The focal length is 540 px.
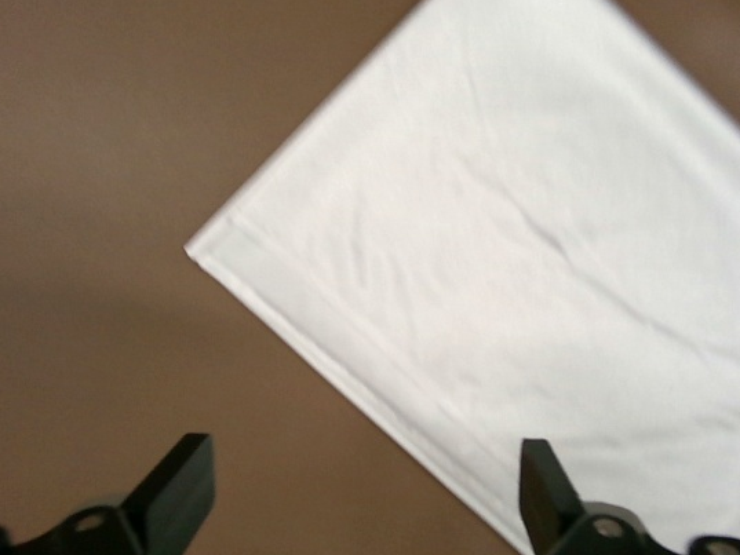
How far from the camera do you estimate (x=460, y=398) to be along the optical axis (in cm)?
39.8

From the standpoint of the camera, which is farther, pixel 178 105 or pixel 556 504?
pixel 178 105

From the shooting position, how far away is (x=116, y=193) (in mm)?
392

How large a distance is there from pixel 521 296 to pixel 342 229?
5.65 inches

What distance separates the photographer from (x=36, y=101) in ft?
1.275

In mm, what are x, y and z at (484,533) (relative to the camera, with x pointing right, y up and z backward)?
(87, -195, -406)

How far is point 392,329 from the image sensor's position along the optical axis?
396mm

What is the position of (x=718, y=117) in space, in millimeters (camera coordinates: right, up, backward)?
(273, 125, -396)

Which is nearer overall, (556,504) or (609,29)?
(556,504)

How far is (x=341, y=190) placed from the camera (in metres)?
0.393

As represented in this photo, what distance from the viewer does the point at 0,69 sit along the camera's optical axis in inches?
15.25

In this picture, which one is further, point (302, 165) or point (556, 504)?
point (302, 165)

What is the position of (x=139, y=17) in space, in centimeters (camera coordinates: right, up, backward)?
(-16.6, 18.9, -38.8)

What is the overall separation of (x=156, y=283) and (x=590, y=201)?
0.329 meters

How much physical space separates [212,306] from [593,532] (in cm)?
33.3

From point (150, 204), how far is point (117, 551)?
32.7 centimetres

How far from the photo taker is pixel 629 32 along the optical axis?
392 mm

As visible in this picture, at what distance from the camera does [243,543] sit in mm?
402

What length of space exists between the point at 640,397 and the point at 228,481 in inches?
12.49

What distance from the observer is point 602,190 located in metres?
0.398

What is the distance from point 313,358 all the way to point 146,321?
12.3 centimetres
